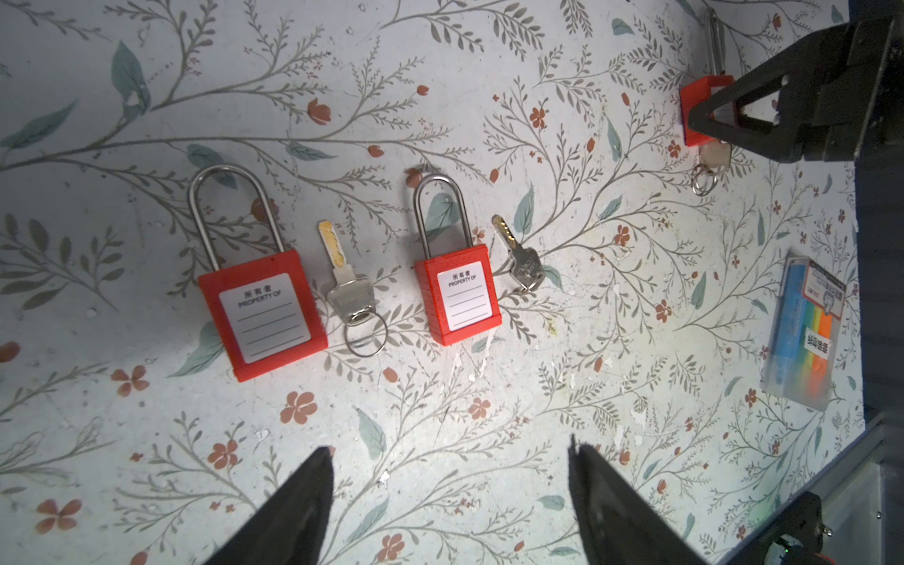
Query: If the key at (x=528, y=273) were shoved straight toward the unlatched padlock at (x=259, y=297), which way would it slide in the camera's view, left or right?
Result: left
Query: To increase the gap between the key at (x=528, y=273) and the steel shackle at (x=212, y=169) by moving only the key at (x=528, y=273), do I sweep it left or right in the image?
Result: right
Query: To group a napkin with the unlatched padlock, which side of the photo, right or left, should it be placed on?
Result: left
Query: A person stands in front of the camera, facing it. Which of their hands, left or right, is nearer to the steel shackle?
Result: right
